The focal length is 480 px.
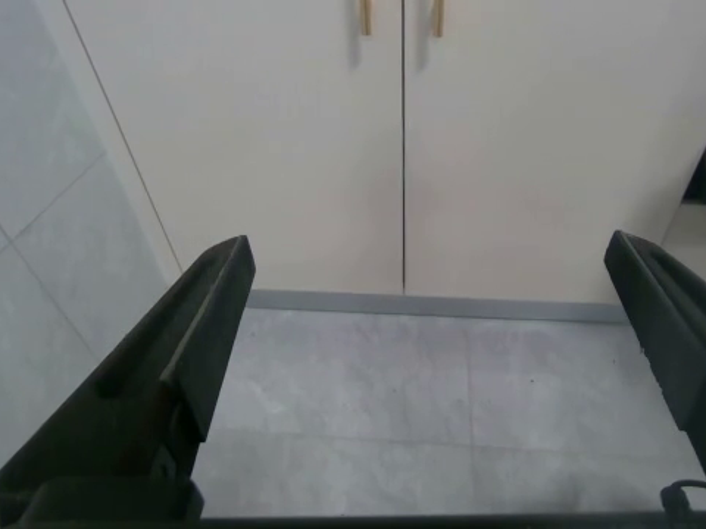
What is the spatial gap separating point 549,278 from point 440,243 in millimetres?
207

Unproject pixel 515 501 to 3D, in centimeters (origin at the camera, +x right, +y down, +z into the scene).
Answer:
(24.6, 36.1, 69.2)

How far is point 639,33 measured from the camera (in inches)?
20.36

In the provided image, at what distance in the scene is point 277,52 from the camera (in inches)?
23.80

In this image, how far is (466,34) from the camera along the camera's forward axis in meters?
0.551

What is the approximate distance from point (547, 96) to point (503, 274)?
0.324 m

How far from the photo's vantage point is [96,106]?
700 millimetres

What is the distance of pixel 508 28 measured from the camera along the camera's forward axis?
538 mm

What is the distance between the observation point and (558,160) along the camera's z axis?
64.5 centimetres

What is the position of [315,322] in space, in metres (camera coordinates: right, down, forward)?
(-0.078, 0.122, 1.016)

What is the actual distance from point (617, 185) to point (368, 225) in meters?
0.382

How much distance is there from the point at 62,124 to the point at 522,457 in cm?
83.4

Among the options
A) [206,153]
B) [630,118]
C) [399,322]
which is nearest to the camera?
[630,118]

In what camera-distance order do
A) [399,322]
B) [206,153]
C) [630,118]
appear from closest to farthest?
[630,118]
[206,153]
[399,322]

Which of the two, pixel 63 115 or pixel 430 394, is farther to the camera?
pixel 430 394

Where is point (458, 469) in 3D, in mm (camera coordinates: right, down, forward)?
(168, 328, 739)

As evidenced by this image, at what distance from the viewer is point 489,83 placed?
1.927ft

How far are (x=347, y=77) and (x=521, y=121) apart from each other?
0.773ft

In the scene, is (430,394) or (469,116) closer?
(469,116)

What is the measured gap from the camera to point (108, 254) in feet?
2.523

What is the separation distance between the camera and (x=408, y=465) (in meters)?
0.754

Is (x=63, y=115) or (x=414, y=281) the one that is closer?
(x=63, y=115)

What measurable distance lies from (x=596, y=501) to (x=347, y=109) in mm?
687
